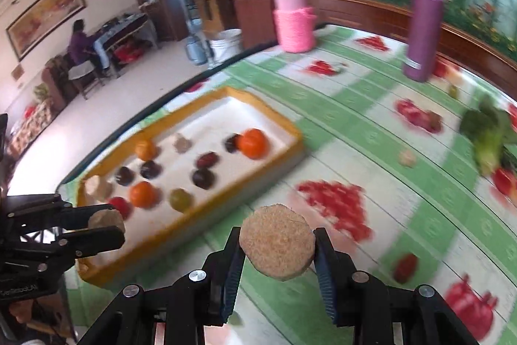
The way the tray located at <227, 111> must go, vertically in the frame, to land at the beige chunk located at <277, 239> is down.
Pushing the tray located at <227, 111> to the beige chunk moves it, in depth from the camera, closer
